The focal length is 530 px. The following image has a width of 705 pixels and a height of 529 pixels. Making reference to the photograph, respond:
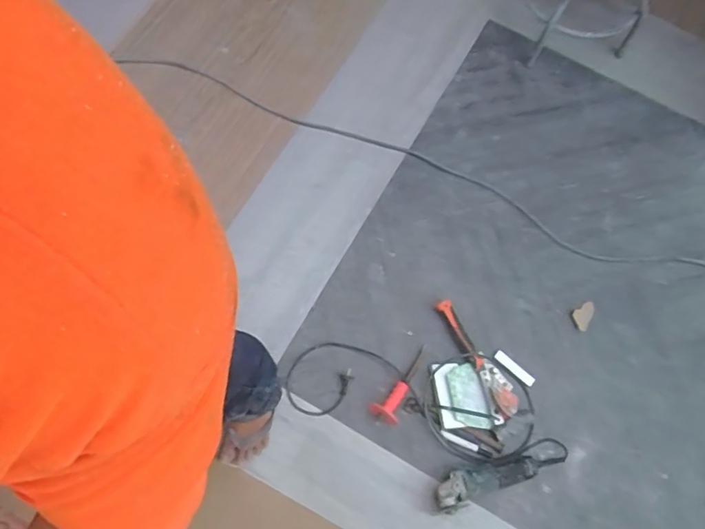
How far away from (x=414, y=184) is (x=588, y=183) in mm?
495

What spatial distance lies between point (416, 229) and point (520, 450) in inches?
24.34

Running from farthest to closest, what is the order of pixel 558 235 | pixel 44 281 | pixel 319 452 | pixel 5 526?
pixel 558 235
pixel 319 452
pixel 5 526
pixel 44 281

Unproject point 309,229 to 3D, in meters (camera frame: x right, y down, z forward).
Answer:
(-0.118, -0.095, 1.460)

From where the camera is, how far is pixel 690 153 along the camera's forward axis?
1551mm

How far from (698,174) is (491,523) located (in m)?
1.13

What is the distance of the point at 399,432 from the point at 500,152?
0.85 meters

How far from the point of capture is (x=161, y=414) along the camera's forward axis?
7.40 inches

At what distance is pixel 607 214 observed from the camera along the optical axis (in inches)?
58.97

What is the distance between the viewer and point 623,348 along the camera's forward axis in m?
1.40

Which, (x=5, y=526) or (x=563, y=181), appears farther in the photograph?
(x=563, y=181)

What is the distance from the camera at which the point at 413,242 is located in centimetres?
146.0

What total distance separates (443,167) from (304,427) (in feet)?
2.71

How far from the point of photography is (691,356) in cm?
137.9

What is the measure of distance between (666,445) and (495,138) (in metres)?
0.94

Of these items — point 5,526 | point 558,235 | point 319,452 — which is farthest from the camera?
point 558,235

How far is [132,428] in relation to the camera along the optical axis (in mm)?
182

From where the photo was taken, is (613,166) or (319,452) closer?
(319,452)

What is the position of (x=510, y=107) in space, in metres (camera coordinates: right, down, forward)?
(0.476, -0.472, 1.607)

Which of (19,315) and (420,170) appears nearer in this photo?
(19,315)

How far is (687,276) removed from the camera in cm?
144.4

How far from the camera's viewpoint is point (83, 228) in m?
0.15

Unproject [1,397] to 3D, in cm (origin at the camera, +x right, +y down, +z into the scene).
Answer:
(-10.1, 3.8, 15.3)
